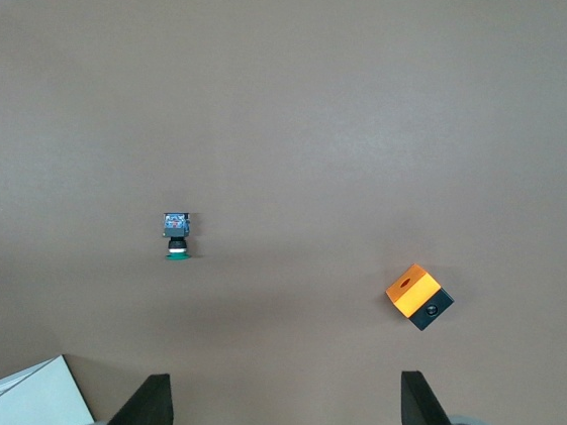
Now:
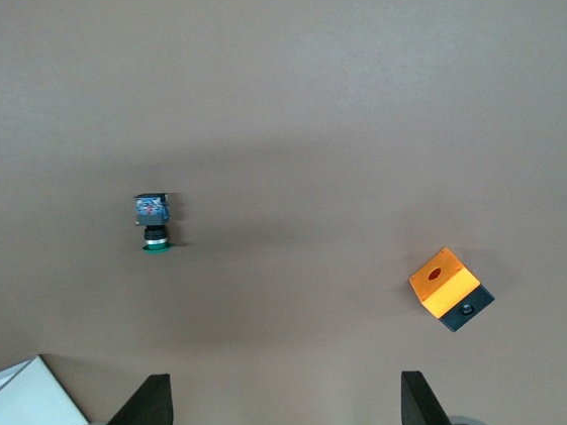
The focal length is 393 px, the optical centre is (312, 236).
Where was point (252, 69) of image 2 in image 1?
[263, 119]
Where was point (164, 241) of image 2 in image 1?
[184, 251]
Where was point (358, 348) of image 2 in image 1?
[343, 355]
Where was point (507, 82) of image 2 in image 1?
[455, 134]
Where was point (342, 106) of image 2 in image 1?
[330, 148]
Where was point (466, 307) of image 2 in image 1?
[431, 308]
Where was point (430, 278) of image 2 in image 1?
[401, 286]
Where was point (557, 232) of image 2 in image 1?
[505, 253]
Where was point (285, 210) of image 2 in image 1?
[284, 229]
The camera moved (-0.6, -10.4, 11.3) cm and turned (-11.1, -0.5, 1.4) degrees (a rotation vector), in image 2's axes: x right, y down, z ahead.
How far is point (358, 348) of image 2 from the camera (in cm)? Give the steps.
Match in image 1: (343, 355)
Lens distortion: small
Corrected for the turn = (343, 355) rotated by (11.1, 0.5, -1.4) degrees = (347, 275)
Shift in y = 275 − 348 = -73 px
Pixels from centre = 275 − 236 = 39 px
Depth = (focal length × move down − pixels from centre × move ahead) ÷ shift = (393 × (-10.4) − 39 × 11.3) ÷ (-73) = (-4087.2 − 440.7) ÷ (-73) = -4527.9 ÷ (-73) = 62.0 cm
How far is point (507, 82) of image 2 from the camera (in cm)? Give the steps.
Match in image 1: (455, 134)
Lens distortion: small
Corrected for the turn = (455, 134) rotated by (11.1, 0.5, -1.4) degrees = (466, 43)
Shift in x = 466 − 507 = -41 px
Pixels from centre = 466 − 312 = 154 px
Depth = (focal length × move right − pixels from centre × move ahead) ÷ shift = (393 × (-0.6) − 154 × 11.3) ÷ (-41) = (-235.8 − 1740.2) ÷ (-41) = -1976 ÷ (-41) = 48.2 cm
